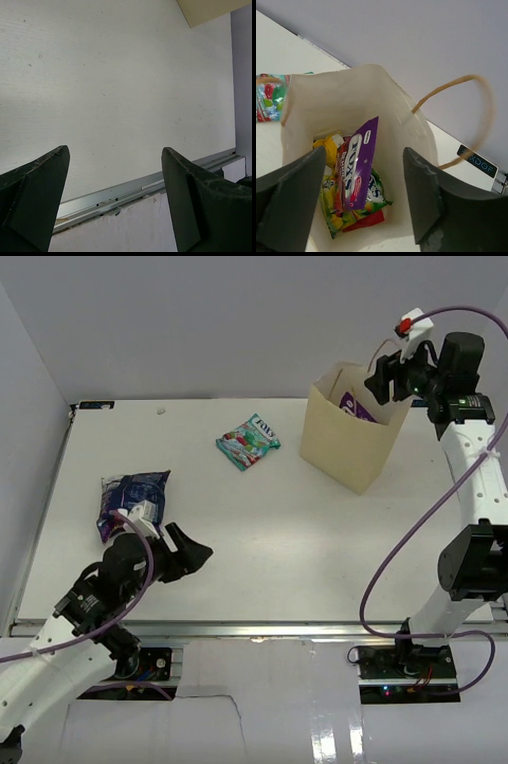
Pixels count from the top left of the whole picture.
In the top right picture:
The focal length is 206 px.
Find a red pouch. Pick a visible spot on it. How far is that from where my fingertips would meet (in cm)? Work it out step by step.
Where the fingertips would meet: at (364, 151), depth ~ 14.9 cm
Red pouch: at (364, 220), depth ~ 41.0 cm
Ahead = object depth - fingertip depth = 41.0 - 14.9 = 26.1 cm
Right of the fingertips ~ -0.9 cm
Down from the fingertips ~ 16.7 cm
Distance = sqrt(ahead**2 + right**2 + down**2) = sqrt(26.1**2 + (-0.9)**2 + 16.7**2) = 31.0 cm
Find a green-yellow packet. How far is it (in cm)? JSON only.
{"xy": [335, 207], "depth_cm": 39.6}
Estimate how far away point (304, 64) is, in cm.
56.7
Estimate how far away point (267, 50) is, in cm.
56.5
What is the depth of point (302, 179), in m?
0.103
